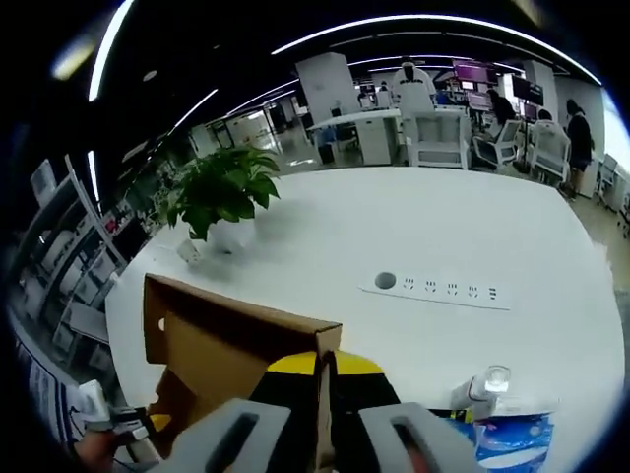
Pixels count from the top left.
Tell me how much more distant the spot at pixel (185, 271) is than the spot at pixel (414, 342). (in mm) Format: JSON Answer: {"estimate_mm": 343}
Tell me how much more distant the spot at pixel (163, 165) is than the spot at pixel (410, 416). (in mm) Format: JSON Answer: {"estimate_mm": 3945}
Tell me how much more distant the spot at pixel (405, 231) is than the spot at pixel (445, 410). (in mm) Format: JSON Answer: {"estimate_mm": 288}
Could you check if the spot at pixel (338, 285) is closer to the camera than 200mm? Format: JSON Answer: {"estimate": false}
